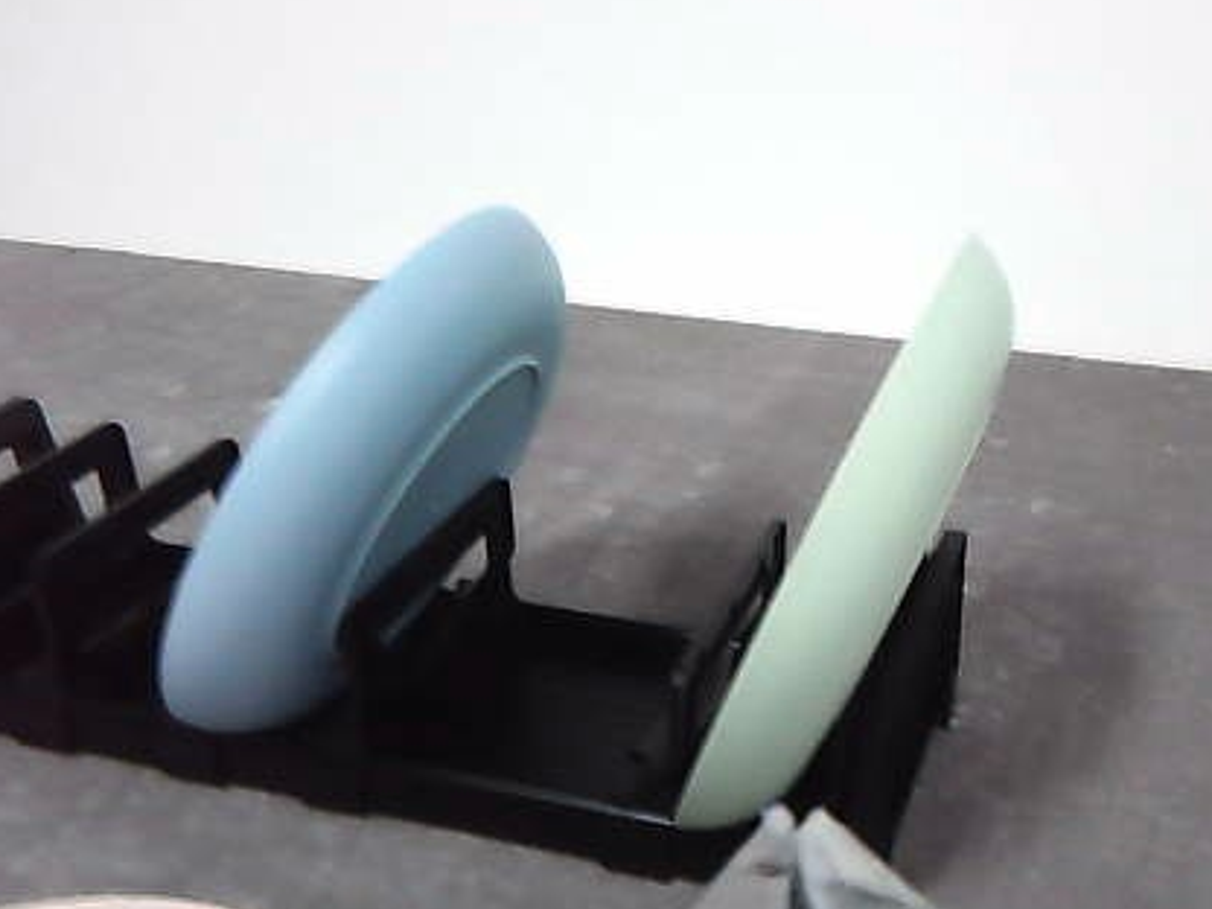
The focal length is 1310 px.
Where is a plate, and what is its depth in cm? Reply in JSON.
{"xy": [415, 403], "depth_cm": 36.5}
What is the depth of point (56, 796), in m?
0.449
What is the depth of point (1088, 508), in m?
0.625
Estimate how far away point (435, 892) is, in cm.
41.3
